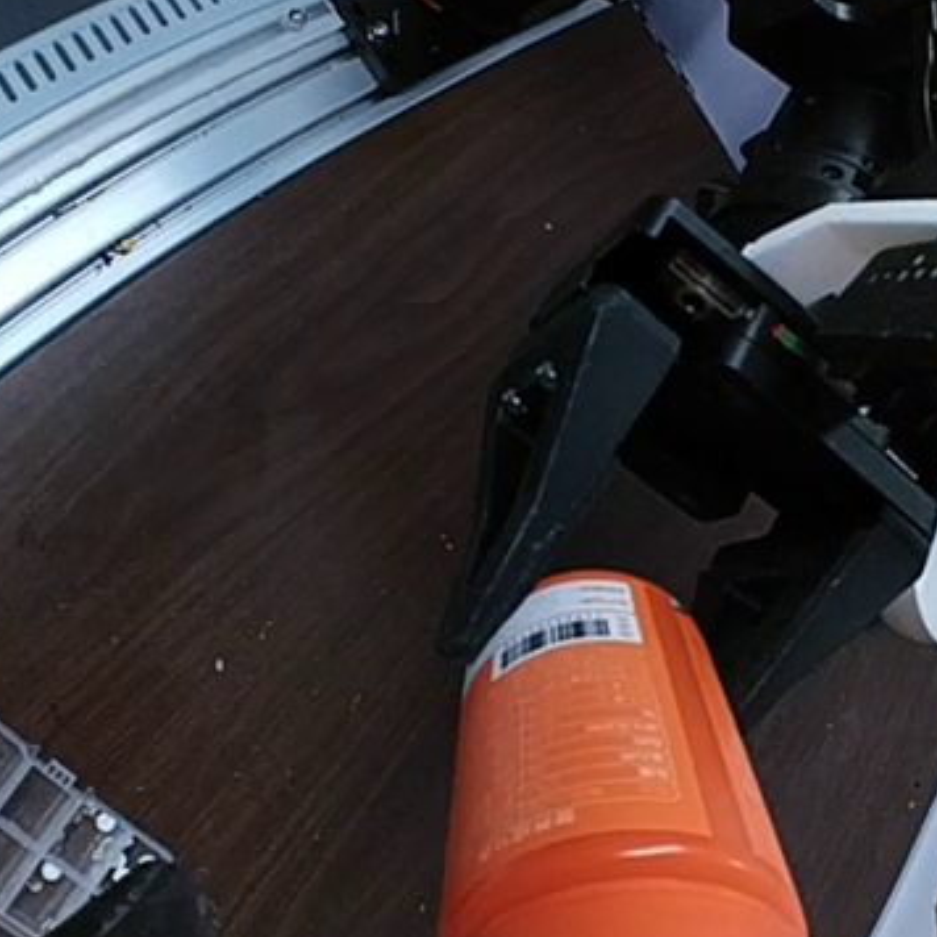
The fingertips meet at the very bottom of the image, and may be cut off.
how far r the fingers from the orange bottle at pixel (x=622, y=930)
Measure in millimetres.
approx. 6 millimetres
